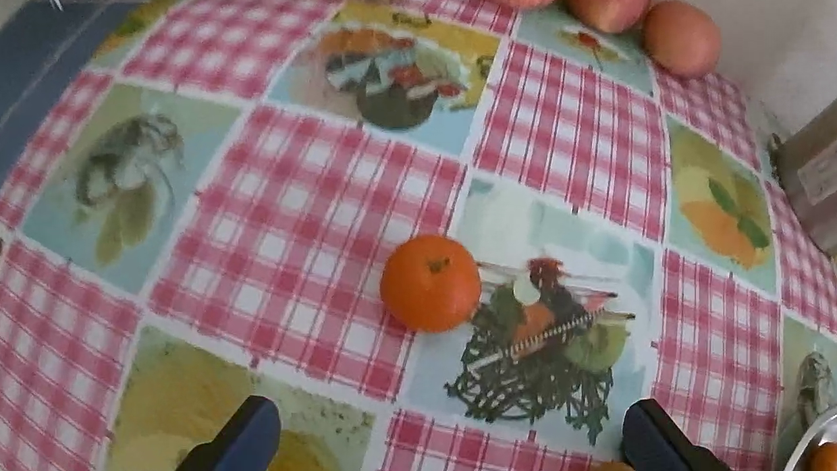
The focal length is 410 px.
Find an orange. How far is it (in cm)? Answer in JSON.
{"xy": [431, 282], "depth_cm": 15.1}
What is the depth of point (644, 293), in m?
0.205
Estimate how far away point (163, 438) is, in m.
0.135
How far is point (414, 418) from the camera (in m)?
0.162
